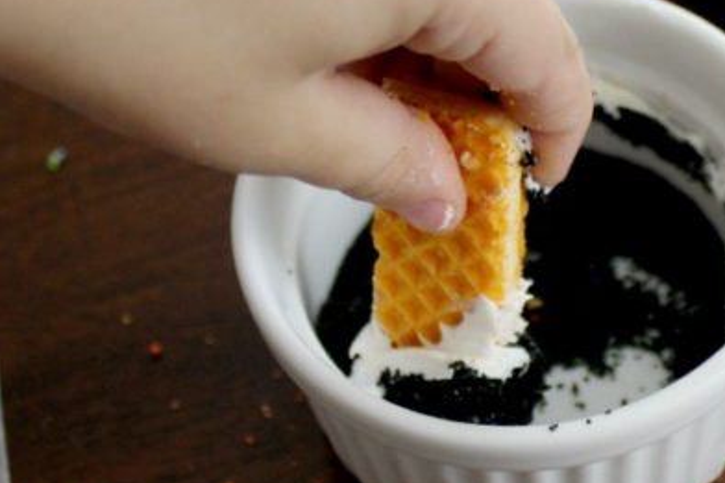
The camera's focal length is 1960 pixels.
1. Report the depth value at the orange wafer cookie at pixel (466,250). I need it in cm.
29.0 centimetres
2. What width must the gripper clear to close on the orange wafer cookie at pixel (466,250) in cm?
2.3 centimetres
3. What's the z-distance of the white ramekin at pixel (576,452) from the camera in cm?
27.8 centimetres
